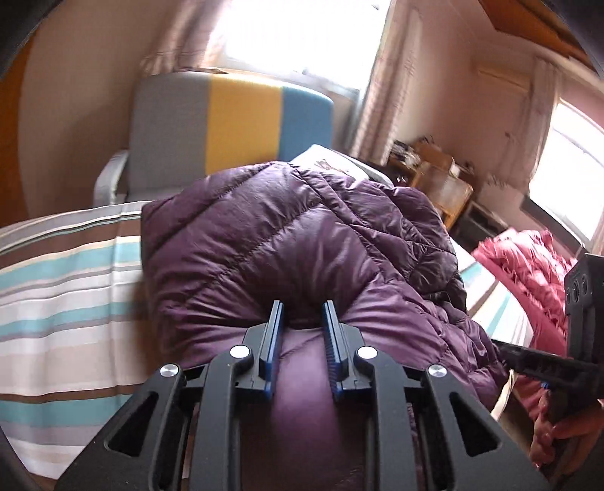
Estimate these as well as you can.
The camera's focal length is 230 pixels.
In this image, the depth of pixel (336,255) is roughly 14 cm.
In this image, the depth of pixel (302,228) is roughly 15 cm.
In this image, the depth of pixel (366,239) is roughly 15 cm.
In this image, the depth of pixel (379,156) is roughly 160 cm.
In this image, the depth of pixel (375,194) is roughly 18 cm.
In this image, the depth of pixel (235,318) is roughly 12 cm.
